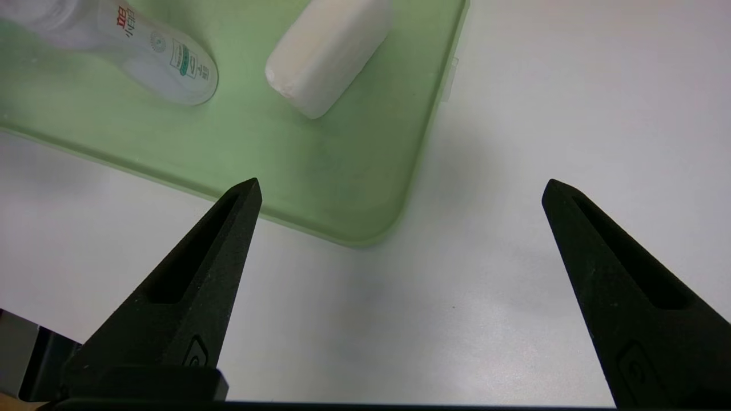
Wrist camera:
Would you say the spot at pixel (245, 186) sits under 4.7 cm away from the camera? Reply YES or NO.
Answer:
NO
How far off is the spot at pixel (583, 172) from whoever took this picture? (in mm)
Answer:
230 mm
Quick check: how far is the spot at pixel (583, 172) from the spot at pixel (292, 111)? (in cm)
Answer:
19.7 cm
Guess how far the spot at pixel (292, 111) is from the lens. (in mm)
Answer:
263 mm
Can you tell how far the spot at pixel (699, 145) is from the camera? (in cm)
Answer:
21.9 cm
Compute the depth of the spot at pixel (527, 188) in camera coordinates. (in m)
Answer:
0.235 m
